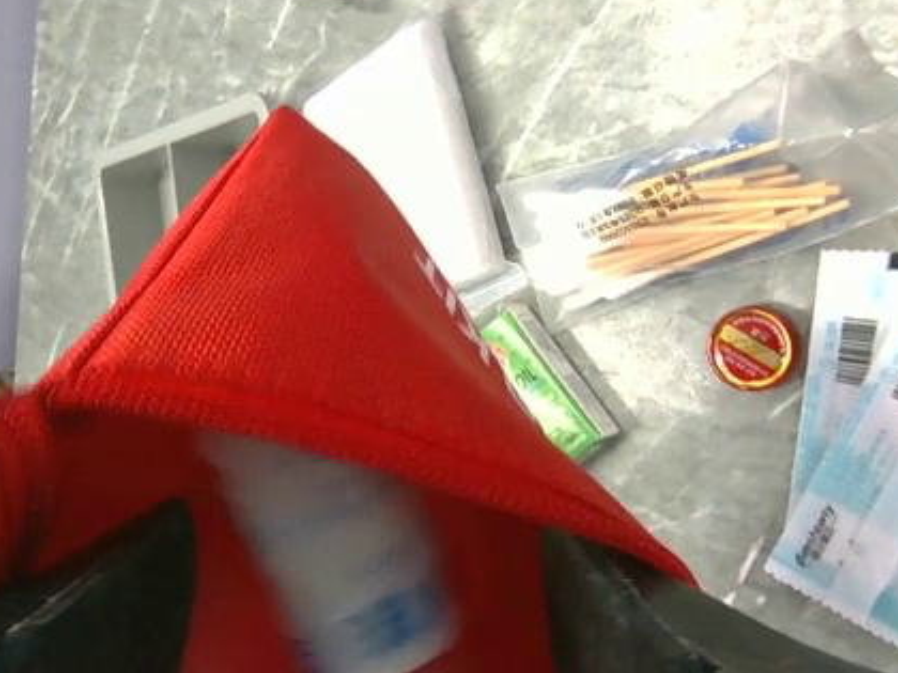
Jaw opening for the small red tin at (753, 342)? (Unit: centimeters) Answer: 2.6 cm
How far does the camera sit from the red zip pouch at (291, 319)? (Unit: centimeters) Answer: 12.0 cm
